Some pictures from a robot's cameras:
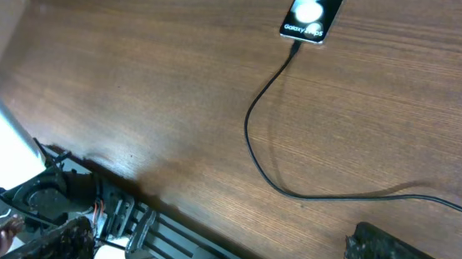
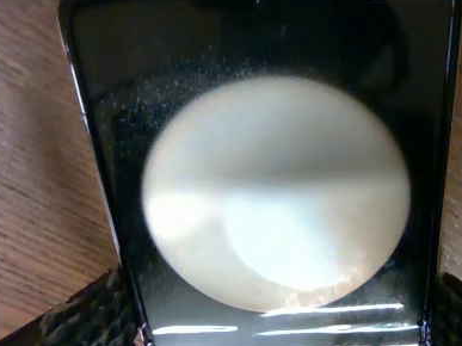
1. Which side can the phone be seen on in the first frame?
right
